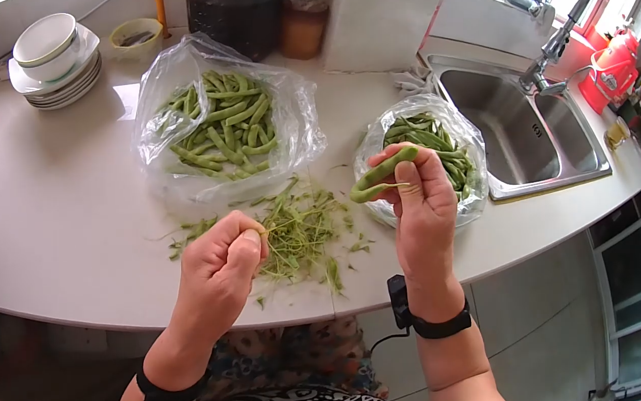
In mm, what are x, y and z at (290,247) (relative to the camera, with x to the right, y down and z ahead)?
(-36, 59, 383)

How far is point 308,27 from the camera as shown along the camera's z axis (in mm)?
514

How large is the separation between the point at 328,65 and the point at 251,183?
31.3cm

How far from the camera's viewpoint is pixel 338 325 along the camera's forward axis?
54.1 centimetres

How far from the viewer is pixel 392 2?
429mm

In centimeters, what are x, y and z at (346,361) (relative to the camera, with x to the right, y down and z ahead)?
(5.8, 29.4, 51.9)

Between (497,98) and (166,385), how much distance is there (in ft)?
3.388

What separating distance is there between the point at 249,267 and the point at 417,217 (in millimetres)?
144

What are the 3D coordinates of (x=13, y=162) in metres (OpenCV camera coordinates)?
(-0.584, -0.053, 0.379)

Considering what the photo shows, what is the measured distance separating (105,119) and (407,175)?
49.3cm

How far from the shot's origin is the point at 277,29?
51.1 cm

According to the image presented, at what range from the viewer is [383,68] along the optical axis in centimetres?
57.2

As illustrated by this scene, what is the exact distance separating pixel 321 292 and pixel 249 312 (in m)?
0.091

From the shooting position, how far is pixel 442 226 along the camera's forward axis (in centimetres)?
25.8

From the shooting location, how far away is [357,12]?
444mm

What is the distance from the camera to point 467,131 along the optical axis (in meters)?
0.489

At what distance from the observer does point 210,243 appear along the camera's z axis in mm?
226

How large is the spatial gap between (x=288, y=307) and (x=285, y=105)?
0.274m
